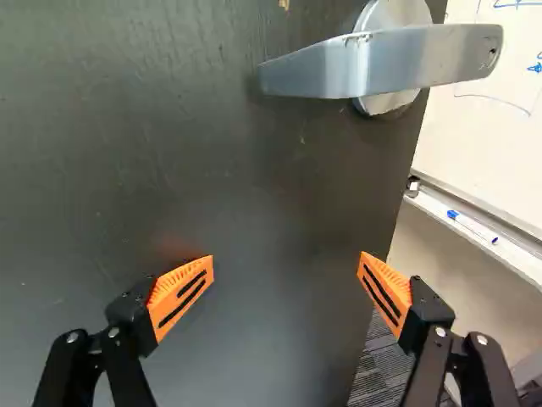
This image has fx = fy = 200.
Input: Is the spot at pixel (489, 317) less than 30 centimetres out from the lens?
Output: nope
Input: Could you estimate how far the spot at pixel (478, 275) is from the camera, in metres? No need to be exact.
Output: 0.62 metres
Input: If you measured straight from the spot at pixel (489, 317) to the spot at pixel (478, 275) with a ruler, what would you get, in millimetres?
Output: 129 millimetres
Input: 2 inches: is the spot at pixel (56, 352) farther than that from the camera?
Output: yep
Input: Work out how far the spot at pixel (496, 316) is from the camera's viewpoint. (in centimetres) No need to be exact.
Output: 58 centimetres
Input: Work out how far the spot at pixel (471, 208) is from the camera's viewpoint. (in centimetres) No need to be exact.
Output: 51 centimetres
